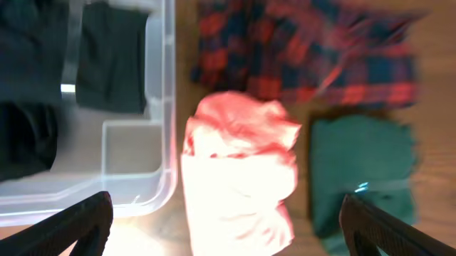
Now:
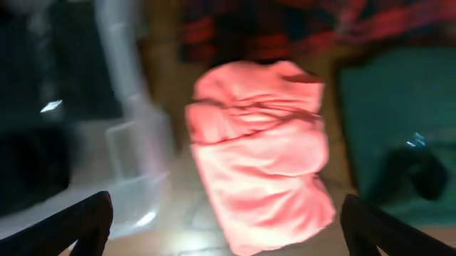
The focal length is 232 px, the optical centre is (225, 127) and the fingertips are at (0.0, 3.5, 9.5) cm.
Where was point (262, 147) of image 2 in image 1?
[243, 169]
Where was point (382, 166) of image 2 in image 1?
[335, 204]
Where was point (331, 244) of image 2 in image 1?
out of view
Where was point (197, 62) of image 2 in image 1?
[204, 85]
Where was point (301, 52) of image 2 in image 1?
[289, 99]
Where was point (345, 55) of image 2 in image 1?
[320, 111]
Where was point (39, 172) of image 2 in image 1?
[28, 147]
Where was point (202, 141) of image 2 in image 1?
[194, 153]
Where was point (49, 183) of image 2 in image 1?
[34, 161]
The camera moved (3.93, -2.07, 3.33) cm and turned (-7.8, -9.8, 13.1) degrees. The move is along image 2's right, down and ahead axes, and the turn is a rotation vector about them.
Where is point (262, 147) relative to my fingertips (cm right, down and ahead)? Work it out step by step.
Same point in image 1: (243, 169)
Lens distortion: small
With the camera's turn undone = (243, 169) rotated by (7.8, 9.8, -13.1) degrees = (289, 128)
Disparity in x = 289 - 262 = 27 px
Pixels from centre = 289 - 225 = 64 px
Depth = (focal length · move right - pixels from centre · move ahead) / disparity = (232 · 3.93 - 64 · 3.33) / 27 = (911.76 - 213.12) / 27 = 698.64 / 27 = 25.9 cm
Right of the camera = (x - centre x) · depth / focal length = (262 - 225) · 25.9 / 232 = 4.1 cm
Down from the camera = (y - centre y) · depth / focal length = (147 - 127) · 25.9 / 232 = 2.2 cm
From the fingertips = (right, down, depth) - fingertips = (4.1, 2.2, 25.9) - (0.0, 3.5, 9.5) = (4.1, -1.3, 16.4) cm
Between the fingers? no
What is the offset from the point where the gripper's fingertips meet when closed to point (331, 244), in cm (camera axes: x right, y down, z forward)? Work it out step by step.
Same point in image 1: out of view, so can't triangulate
Depth by eye ≈ 28.3 cm
Right of the camera ≈ 13.1 cm
Down from the camera ≈ 14.6 cm
From the fingertips = (right, down, depth) - fingertips = (13.1, 14.6, 28.3) - (0.0, 3.5, 9.5) = (13.1, 11.1, 18.8) cm
Between the fingers? no
